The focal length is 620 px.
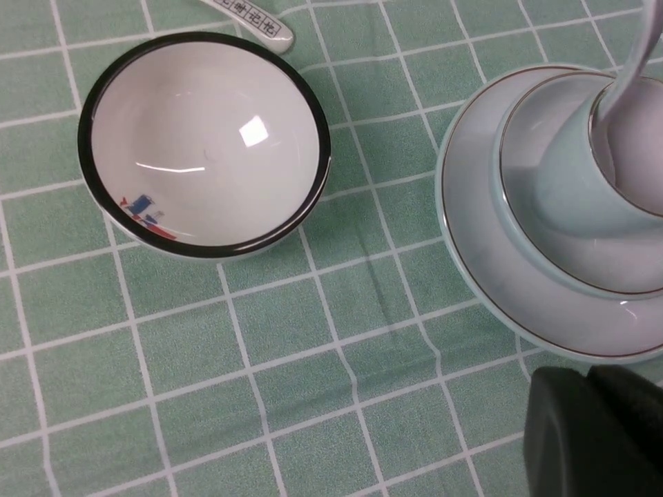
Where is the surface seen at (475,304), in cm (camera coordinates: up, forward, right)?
(-3.1, 34.8, 8.1)

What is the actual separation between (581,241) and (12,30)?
33.8 centimetres

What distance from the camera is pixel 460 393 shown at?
33.3cm

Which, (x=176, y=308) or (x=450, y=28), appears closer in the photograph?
(x=176, y=308)

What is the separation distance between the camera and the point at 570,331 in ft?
1.113

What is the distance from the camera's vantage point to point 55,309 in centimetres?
30.9

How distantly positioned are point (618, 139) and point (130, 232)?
242 millimetres

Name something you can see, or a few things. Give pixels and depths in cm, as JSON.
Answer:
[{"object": "plain spoon", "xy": [630, 70], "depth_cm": 27.6}, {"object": "pale cup", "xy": [571, 200], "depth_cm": 31.6}, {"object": "pale bowl", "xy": [620, 268], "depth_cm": 35.5}, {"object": "pale plate", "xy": [516, 304], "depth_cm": 33.6}]

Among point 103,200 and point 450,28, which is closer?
point 103,200

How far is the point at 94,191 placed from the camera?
276 millimetres

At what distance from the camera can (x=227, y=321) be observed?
0.322 meters

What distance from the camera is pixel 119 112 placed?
299 millimetres

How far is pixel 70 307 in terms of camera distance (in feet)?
1.018

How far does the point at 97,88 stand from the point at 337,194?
0.440 feet

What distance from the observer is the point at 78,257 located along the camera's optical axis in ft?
1.043

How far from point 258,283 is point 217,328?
32mm

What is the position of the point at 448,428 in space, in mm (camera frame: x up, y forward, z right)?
(-95, 326, 61)

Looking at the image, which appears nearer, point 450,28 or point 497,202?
point 497,202
